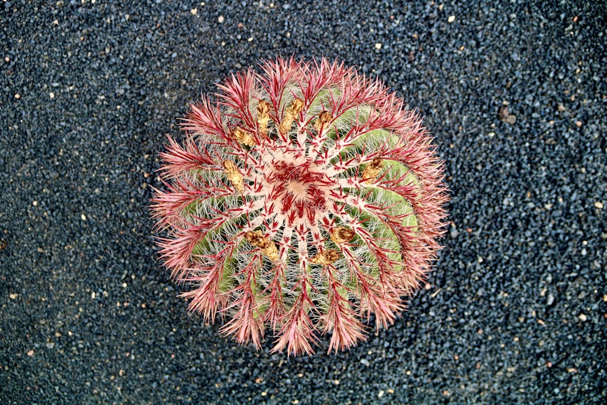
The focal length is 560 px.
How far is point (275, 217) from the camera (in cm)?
56.3
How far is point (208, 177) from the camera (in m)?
0.603
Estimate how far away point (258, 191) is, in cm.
55.7
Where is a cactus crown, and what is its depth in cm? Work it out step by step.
Position in the image: (300, 204)
Edges: (203, 316), (397, 97)
Size in pixels = √((397 − 203)² + (316 − 97)²) = 293 px
Physical size ≈ 31.0 cm
Distance = focal length × physical size / size in pixels = 560 × 31.0 / 293 = 59.2 cm
